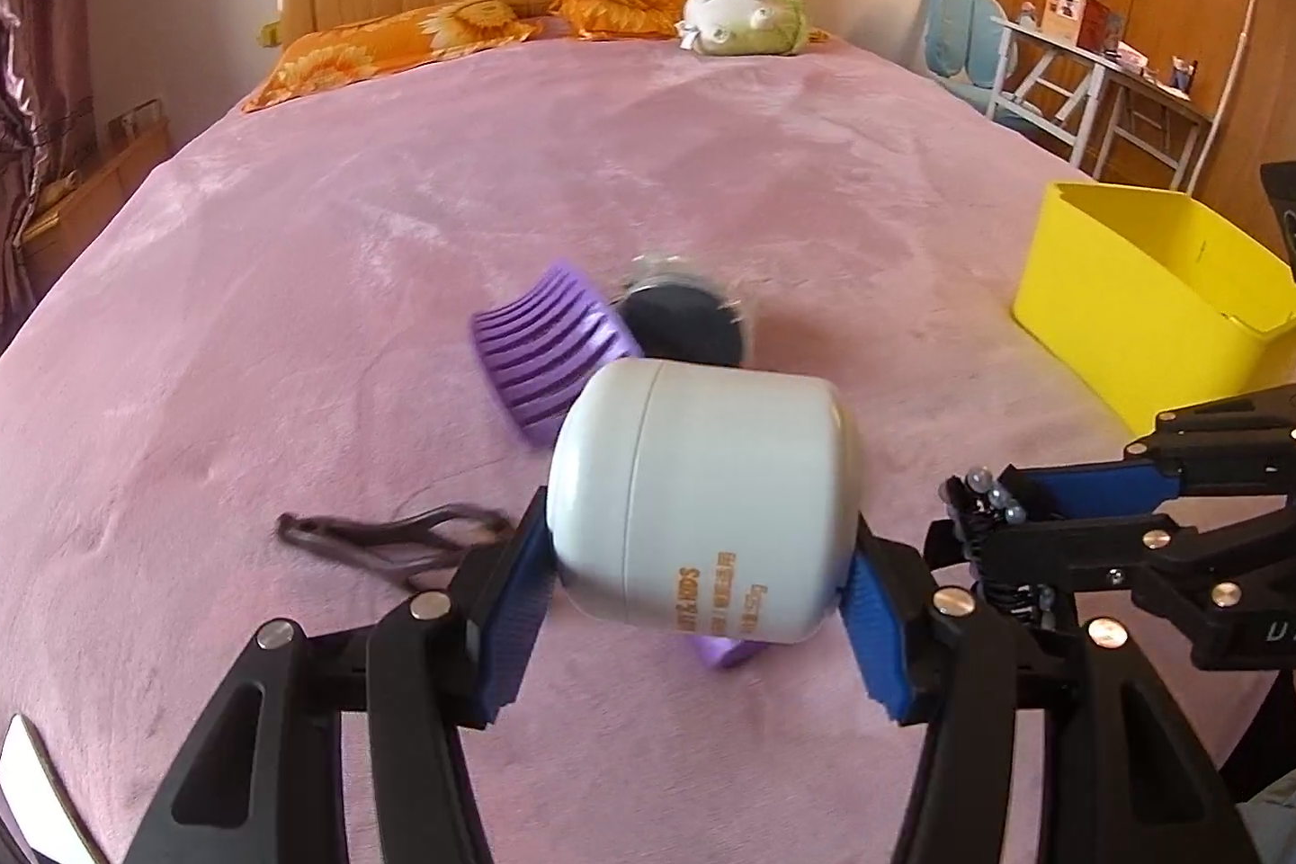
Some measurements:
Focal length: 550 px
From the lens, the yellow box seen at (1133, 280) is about 284 mm away.
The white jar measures 57 mm across.
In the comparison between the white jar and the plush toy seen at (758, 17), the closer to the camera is the white jar.
